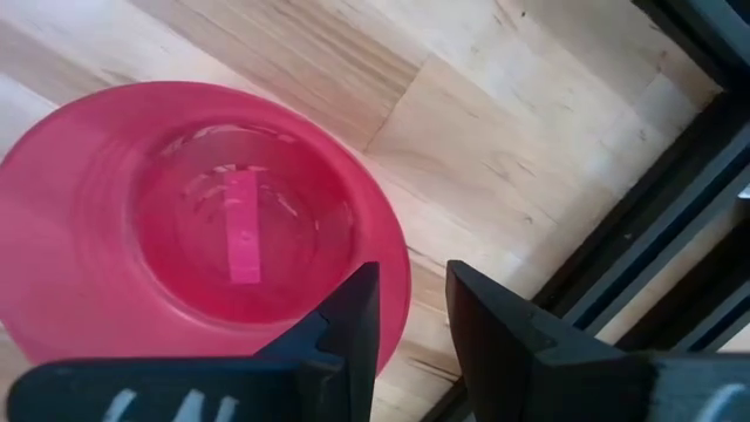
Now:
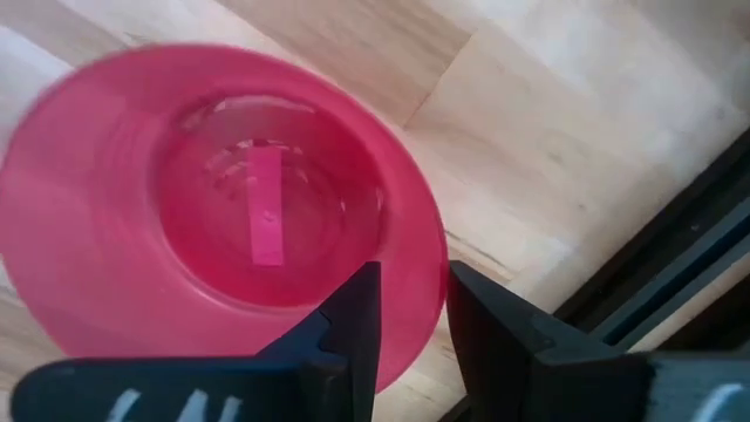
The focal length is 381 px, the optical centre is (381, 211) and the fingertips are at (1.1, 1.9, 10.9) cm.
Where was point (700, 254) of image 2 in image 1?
[634, 260]
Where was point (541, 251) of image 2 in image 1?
[496, 262]
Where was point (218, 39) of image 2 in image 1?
[191, 75]
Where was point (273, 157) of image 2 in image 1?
[249, 180]
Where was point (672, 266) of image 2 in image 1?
[611, 271]
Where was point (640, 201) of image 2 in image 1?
[581, 213]
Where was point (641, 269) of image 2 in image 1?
[586, 274]
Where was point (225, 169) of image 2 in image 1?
[203, 193]
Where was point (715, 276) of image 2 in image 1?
[650, 278]
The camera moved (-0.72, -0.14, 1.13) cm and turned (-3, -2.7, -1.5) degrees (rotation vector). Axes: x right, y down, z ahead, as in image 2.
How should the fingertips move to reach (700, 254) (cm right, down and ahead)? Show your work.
Match in image 1: (634, 260)
Lens distortion: small
Corrected for the turn = (634, 260) rotated by (3, 2.7, 1.5) degrees = (658, 248)
Parallax in x = 658 - 700 = -42 px
Pixels from centre = 658 - 381 = 277 px
Depth = (focal length · move right - pixels from centre · move ahead) / parallax = (381 · (-0.72) - 277 · 1.13) / (-42) = (-274.32 - 313.01) / (-42) = -587.33 / (-42) = 14.0 cm
Right of the camera ≈ 11.9 cm
Down from the camera ≈ 1.6 cm
From the fingertips = (right, down, depth) - fingertips = (11.9, 1.6, 14.0) - (1.1, 1.9, 10.9) = (10.8, -0.3, 3.1) cm
Between the fingers? no
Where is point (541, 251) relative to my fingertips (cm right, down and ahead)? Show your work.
Match in image 1: (496, 262)
Lens distortion: small
Corrected for the turn = (496, 262) rotated by (3, 2.7, 1.5) degrees = (514, 246)
Parallax in x = 514 - 541 = -27 px
Pixels from centre = 514 - 381 = 133 px
Depth = (focal length · move right - pixels from centre · move ahead) / parallax = (381 · (-0.72) - 133 · 1.13) / (-27) = (-274.32 - 150.29) / (-27) = -424.61 / (-27) = 15.7 cm
Right of the camera = (x - centre x) · depth / focal length = (541 - 381) · 15.7 / 381 = 6.6 cm
Down from the camera = (y - centre y) · depth / focal length = (251 - 211) · 15.7 / 381 = 1.6 cm
From the fingertips = (right, down, depth) - fingertips = (6.6, 1.6, 15.7) - (1.1, 1.9, 10.9) = (5.5, -0.3, 4.8) cm
Between the fingers? no
